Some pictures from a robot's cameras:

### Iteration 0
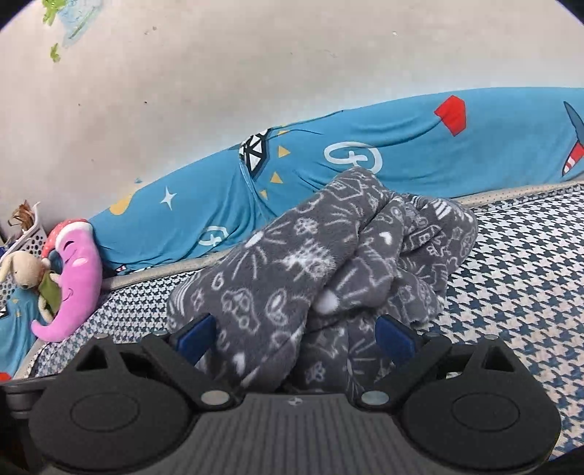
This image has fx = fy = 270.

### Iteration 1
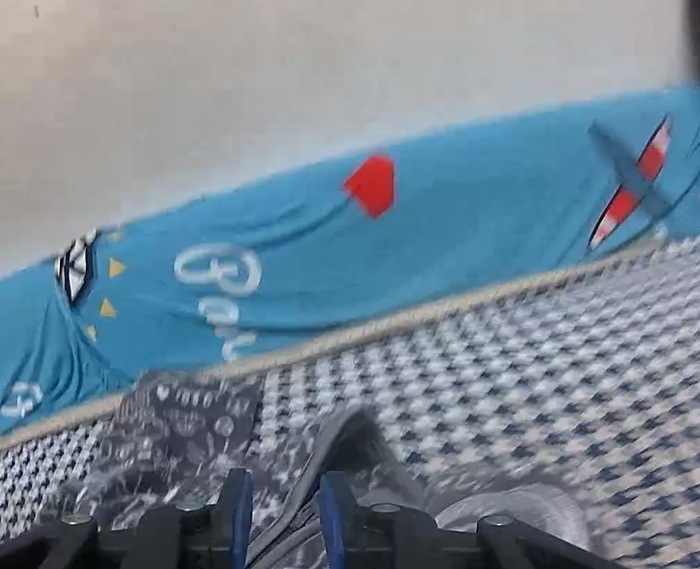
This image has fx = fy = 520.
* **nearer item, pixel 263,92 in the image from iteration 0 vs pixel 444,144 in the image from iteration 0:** pixel 444,144 in the image from iteration 0

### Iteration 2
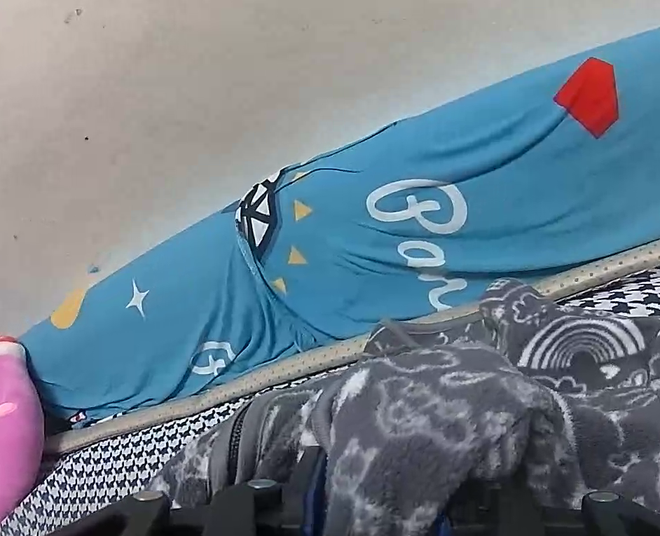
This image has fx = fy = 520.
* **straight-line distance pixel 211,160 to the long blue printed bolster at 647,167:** 17.8 inches
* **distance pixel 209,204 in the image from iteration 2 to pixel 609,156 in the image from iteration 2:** 17.4 inches

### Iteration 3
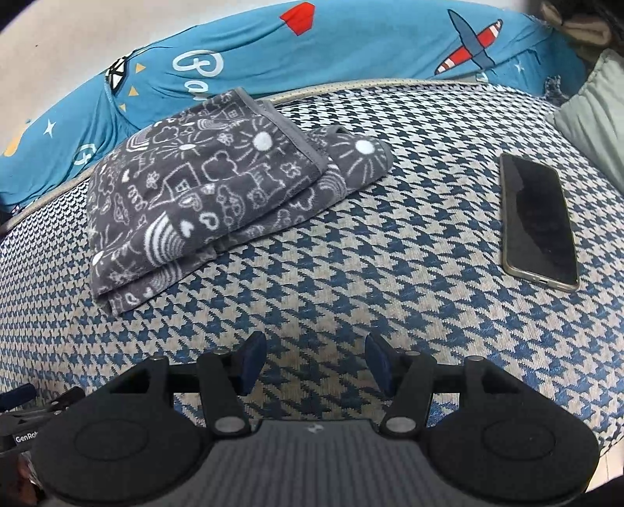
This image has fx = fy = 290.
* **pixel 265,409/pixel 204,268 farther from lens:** pixel 204,268
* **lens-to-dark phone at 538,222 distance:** 7.9 inches
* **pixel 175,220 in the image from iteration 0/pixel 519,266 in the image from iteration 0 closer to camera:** pixel 519,266 in the image from iteration 0

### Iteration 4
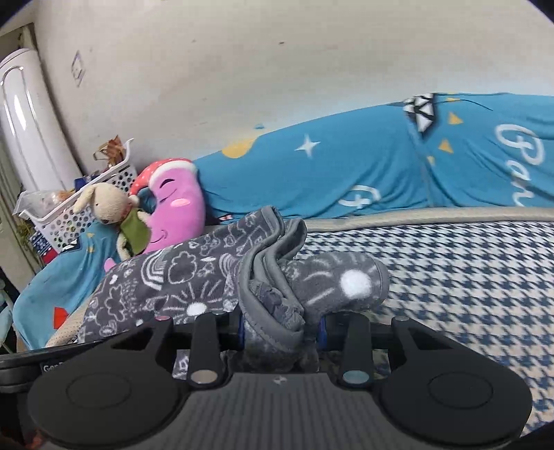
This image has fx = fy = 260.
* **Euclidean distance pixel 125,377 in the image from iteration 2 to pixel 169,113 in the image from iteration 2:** 13.4 inches

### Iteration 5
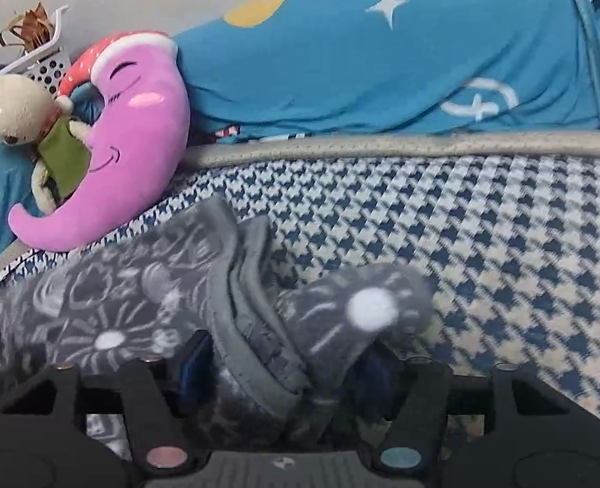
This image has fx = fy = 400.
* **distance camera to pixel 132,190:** 15.8 inches
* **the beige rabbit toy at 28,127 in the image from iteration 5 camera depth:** 17.1 inches
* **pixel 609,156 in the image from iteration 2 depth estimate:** 14.3 inches
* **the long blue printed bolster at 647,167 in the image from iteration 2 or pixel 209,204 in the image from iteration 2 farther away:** pixel 209,204 in the image from iteration 2
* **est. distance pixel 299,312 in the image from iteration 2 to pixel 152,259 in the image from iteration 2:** 8.5 inches
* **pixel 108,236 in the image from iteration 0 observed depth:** 22.5 inches
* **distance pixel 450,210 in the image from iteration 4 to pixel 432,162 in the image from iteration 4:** 3.0 inches
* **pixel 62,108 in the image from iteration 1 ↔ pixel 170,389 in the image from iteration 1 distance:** 15.0 inches
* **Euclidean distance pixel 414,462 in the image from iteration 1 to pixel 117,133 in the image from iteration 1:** 19.0 inches
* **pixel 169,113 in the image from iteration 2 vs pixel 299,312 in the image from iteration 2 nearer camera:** pixel 299,312 in the image from iteration 2
